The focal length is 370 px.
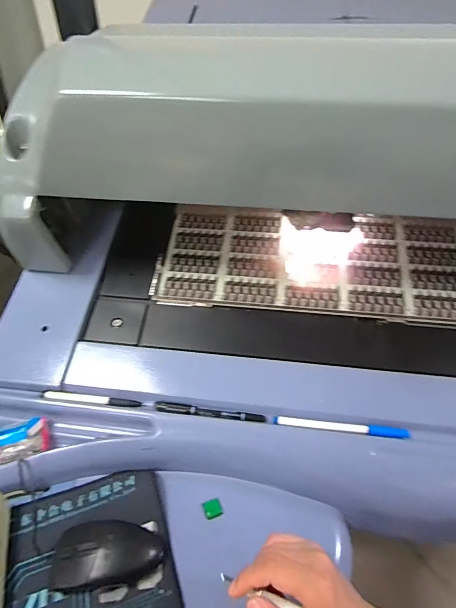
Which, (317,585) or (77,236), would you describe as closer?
(317,585)

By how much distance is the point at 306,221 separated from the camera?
0.497 metres

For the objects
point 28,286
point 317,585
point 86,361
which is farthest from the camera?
point 28,286

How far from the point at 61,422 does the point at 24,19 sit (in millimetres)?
1221

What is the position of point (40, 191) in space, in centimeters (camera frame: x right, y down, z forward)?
(-23.7, -14.3, 46.8)

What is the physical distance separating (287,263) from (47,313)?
0.386 m

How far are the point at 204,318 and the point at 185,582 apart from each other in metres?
0.307

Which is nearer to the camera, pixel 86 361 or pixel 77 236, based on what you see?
pixel 86 361

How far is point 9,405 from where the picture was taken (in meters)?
0.485

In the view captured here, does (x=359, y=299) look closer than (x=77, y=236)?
Yes

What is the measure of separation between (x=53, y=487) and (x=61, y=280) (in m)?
0.307

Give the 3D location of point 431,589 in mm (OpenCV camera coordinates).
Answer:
(609, 857, 1111)

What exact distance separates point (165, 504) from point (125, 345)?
20.9 centimetres

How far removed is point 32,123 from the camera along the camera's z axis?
1.509 feet

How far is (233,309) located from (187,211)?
0.653ft

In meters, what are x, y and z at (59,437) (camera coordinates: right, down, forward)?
(-0.214, 0.169, 0.470)

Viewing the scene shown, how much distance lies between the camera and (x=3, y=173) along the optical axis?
1.543 feet

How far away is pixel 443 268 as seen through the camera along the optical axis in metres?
0.546

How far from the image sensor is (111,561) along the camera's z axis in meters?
0.377

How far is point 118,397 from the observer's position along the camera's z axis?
1.546ft

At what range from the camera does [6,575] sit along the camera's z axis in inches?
15.24

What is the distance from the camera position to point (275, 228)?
0.600m

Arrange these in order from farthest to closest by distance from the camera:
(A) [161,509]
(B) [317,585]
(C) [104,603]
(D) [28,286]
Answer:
1. (D) [28,286]
2. (A) [161,509]
3. (C) [104,603]
4. (B) [317,585]
